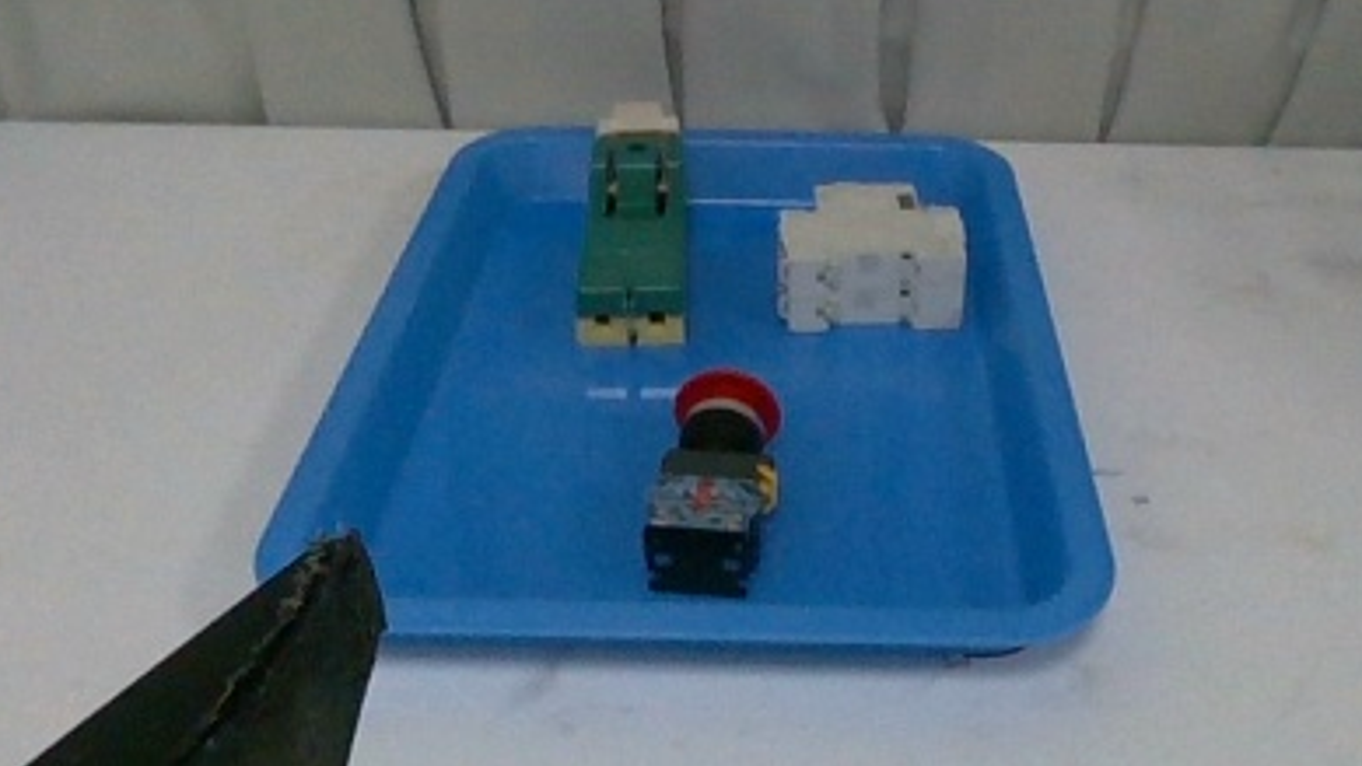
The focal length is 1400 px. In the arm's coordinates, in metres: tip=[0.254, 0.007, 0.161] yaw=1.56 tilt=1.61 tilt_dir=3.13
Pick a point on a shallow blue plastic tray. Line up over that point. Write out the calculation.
Shallow blue plastic tray: at (484, 456)
Spot straight below the gripper: below the picture
Error right in the picture: about -0.117 m
Error up in the picture: about 0.347 m
Picture right, in the arm's axes = (cos(yaw), sin(yaw)) = (cos(1.56), sin(1.56)) = (0.011, 1.000)
Picture up, in the arm's axes = (-sin(yaw), cos(yaw)) = (-1.000, 0.011)
Move = error right * picture right + error up * picture up = -0.117 * (0.011, 1.000) + 0.347 * (-1.000, 0.011) = (-0.348, -0.113) m
New position = tip + move = (0.254, 0.007) + (-0.348, -0.113) = (-0.094, -0.106) m
Distance to move = sqrt((-0.348)^2 + (-0.113)^2) = 0.366 m
Lined up before the move (within 0.02 m)? 0.366 >= 0.02, so no
